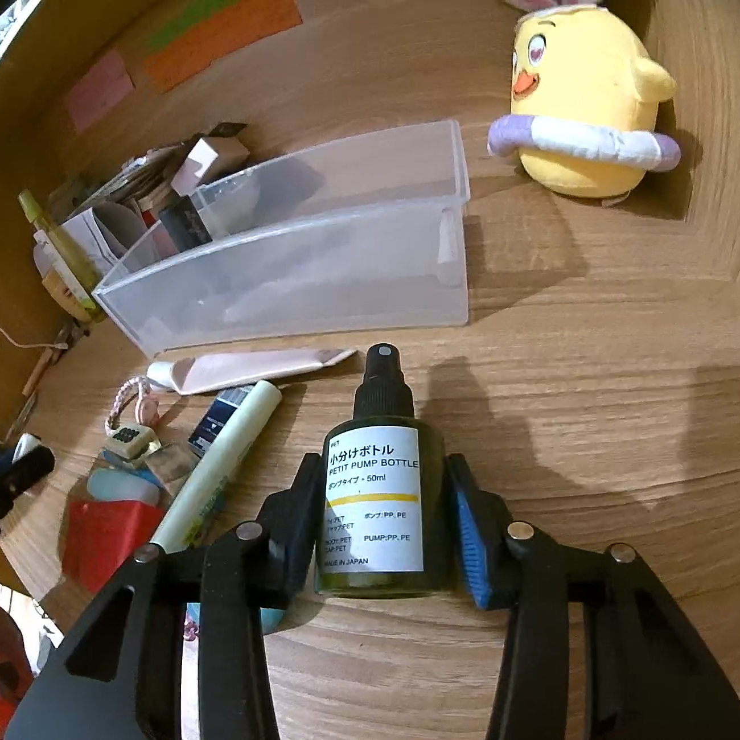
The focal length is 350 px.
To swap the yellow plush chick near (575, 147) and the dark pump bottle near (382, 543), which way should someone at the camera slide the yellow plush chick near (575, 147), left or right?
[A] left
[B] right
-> A
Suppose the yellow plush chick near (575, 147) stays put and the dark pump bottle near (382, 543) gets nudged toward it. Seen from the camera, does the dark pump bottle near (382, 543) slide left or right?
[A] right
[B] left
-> A
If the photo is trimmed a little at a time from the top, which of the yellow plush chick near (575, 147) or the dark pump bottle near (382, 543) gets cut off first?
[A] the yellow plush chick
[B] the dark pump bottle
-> A
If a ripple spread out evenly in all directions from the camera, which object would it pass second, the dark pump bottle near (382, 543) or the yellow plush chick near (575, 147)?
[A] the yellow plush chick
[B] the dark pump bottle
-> A
